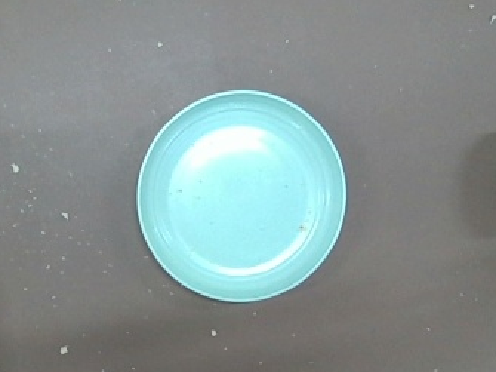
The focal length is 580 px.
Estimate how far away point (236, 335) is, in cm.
58.7
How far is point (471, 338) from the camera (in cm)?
59.7
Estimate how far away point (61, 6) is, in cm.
54.0
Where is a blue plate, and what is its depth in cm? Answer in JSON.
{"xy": [242, 180], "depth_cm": 56.1}
